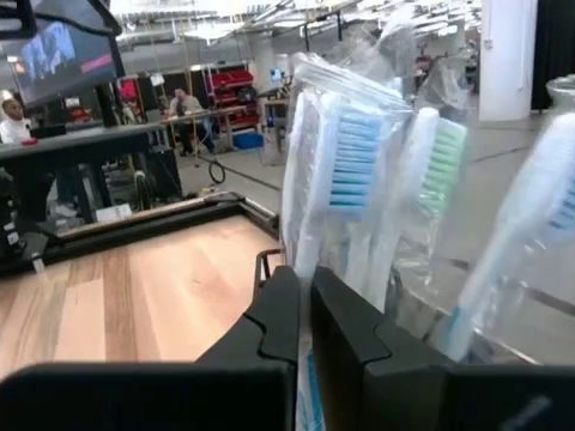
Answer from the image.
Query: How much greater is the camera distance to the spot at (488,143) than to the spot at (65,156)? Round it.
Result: 140 in.
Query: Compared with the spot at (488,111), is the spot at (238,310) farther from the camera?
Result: No.
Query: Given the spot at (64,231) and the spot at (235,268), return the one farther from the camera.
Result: The spot at (64,231).
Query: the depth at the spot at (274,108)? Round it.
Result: 239 in.
